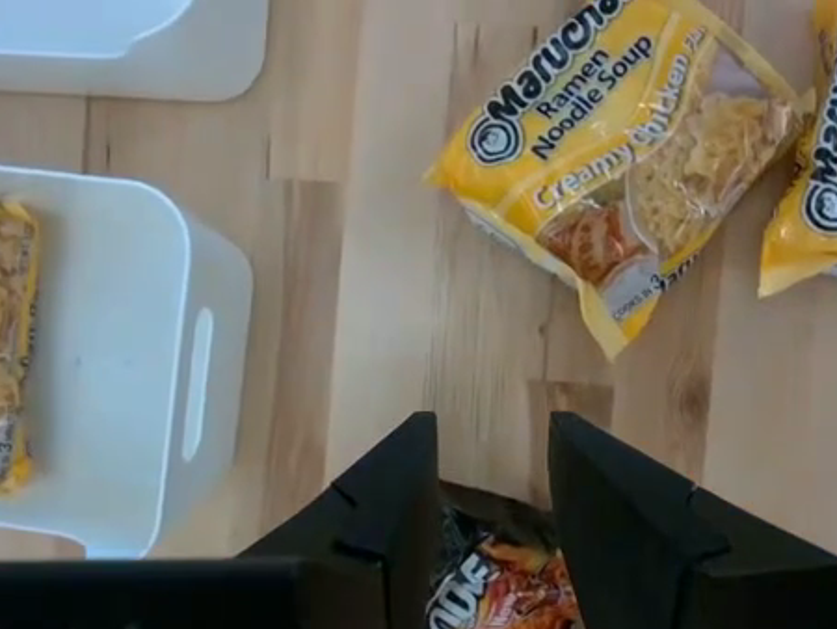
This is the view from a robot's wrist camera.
Question: On screen, relative to the white bin at (134, 384), is the yellow packet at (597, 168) up or down? Return JSON.
Answer: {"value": "up"}

Question: Is the yellow packet sitting left or right of the white bin at (134, 384) in the photo? Return JSON.
Answer: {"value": "right"}

Question: In the direction the gripper is pointing, would moving 300 millimeters leave the fingertips short of the yellow packet? Return JSON.
Answer: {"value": false}

Question: moving the gripper 80 millimeters forward: do the fingertips end up short of the white bin at (134, 384)? Return JSON.
Answer: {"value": true}

